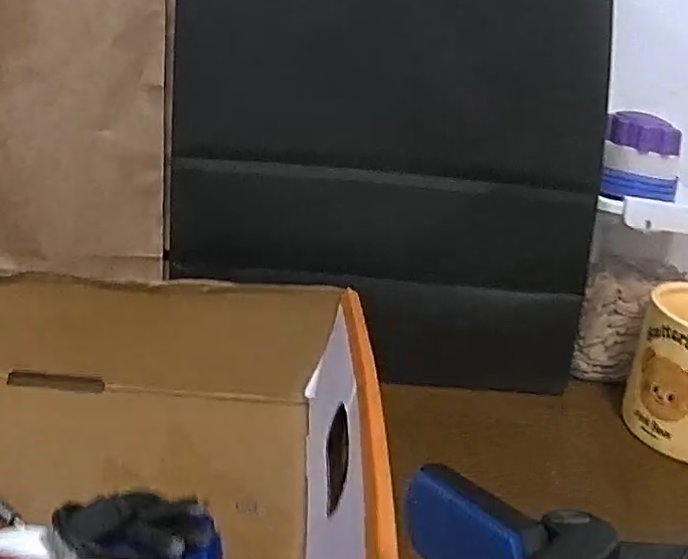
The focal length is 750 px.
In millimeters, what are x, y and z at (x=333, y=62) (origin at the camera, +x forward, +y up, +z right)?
(409, 121, -3)

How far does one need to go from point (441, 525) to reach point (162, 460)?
258mm

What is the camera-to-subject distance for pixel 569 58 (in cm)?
40.2

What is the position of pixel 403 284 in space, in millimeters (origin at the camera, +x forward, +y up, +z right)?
(445, -3, 36)

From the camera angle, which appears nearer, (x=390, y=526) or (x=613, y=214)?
(x=390, y=526)

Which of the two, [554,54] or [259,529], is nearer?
[259,529]

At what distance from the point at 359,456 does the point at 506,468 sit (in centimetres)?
14.1

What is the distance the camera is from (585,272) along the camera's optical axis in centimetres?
44.0

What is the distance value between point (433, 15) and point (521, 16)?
2.00 inches

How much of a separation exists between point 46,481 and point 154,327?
4.32 inches

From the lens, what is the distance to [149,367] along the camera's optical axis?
0.409m

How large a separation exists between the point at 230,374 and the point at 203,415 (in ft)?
0.096

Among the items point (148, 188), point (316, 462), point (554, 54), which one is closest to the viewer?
point (316, 462)

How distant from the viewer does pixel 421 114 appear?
1.364 feet

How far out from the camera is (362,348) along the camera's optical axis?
0.327 meters

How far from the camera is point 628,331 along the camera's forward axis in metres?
0.466

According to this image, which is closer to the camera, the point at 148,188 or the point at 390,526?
the point at 390,526

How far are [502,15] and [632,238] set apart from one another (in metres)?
0.157

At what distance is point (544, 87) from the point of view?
1.338ft

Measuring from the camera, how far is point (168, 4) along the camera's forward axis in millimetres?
463

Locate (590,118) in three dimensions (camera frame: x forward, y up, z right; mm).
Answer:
(411, 91, 146)

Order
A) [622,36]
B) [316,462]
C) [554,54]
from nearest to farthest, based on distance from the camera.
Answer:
1. [316,462]
2. [554,54]
3. [622,36]

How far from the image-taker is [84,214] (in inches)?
18.56
